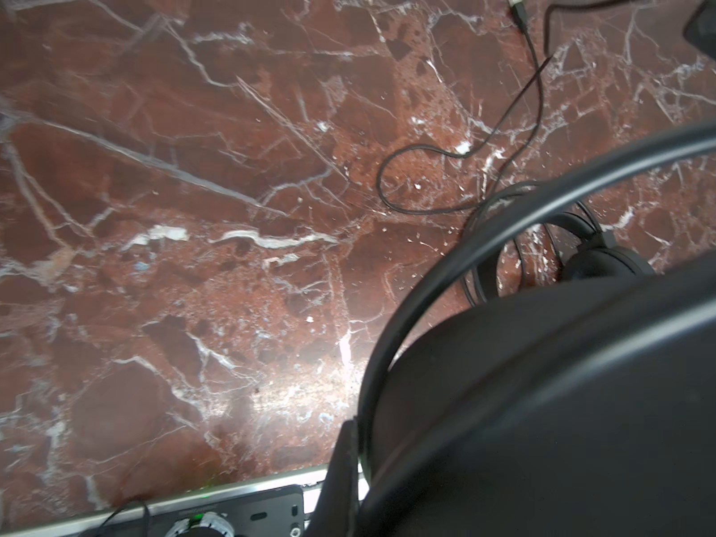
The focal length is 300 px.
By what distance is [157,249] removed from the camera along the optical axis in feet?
0.96

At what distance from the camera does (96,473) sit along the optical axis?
0.933 ft

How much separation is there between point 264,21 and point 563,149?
0.40 meters

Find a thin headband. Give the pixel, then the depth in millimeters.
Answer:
(453, 252), 66 millimeters

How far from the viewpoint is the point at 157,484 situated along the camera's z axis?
0.972 feet

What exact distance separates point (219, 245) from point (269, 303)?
0.237 feet

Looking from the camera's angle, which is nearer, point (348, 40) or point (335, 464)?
point (335, 464)

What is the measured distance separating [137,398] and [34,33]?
12.26 inches

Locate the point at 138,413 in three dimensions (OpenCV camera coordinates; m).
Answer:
(-0.206, 0.127, 0.291)

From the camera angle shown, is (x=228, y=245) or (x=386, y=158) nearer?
(x=228, y=245)

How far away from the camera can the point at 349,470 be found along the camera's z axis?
0.07 metres

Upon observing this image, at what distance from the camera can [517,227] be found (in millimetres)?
60

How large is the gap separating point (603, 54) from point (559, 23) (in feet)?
0.29

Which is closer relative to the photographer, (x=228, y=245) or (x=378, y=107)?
(x=228, y=245)

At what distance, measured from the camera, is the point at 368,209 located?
0.34 m

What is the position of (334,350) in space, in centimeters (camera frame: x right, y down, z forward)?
(-2.5, 8.5, 33.4)

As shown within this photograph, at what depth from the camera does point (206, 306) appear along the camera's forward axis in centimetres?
30.4

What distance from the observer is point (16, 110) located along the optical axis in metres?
0.27
